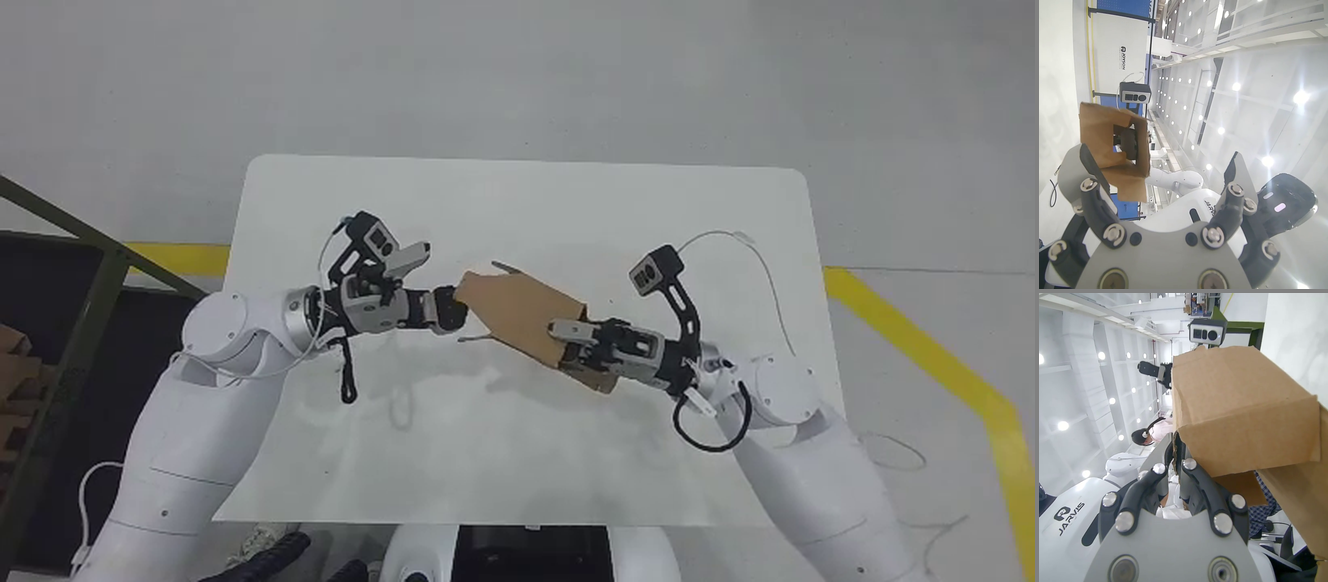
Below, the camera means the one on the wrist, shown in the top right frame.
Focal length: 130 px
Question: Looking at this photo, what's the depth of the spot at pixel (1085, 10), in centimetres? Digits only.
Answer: 176.4

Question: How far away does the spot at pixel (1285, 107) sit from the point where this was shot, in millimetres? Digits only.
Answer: 3974

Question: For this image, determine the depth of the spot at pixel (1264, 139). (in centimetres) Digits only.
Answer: 441.2

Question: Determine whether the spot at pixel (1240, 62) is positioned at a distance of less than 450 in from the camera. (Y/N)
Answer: Y

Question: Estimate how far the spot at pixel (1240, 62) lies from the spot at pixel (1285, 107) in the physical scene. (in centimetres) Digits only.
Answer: 234.2

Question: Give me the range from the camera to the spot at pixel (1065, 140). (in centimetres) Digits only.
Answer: 43.6

